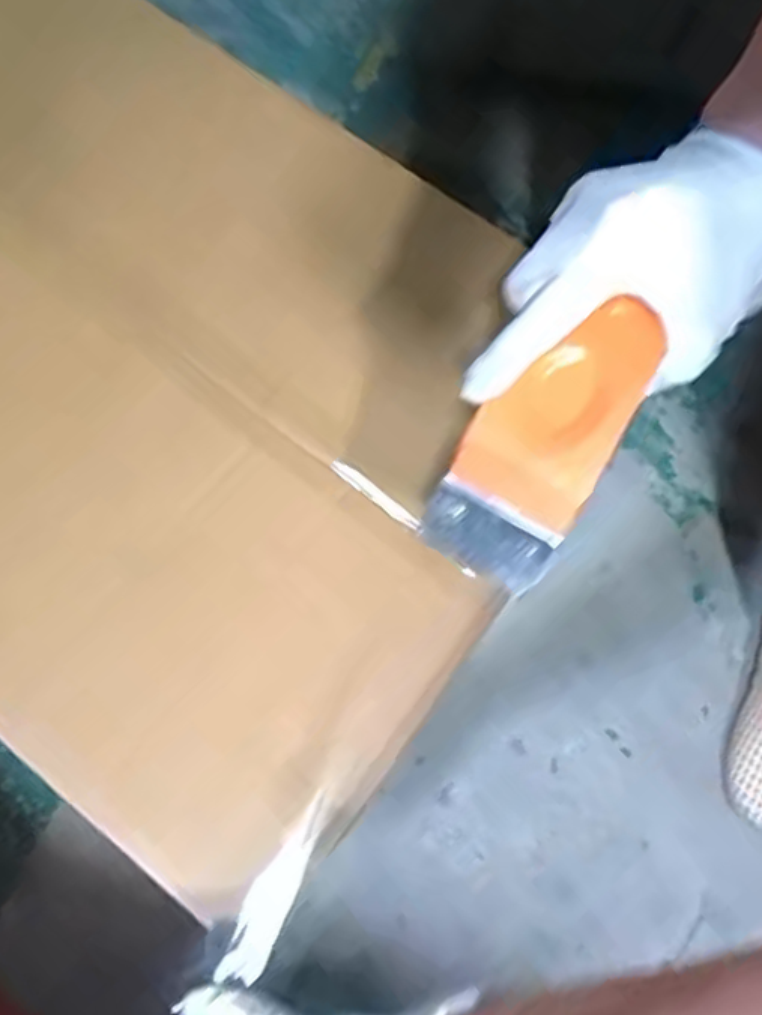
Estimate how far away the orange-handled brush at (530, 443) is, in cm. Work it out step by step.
Edge pixels: (623, 296), (466, 569)
Actual size parallel to the image plane ~ 13.3 cm
Apparent size = sqrt((623 - 466)**2 + (569 - 296)**2) = 315 px
Focal length ~ 870 px
Distance from the camera = focal length * actual size / apparent size = 870 * 13.3 / 315 = 36.7 cm
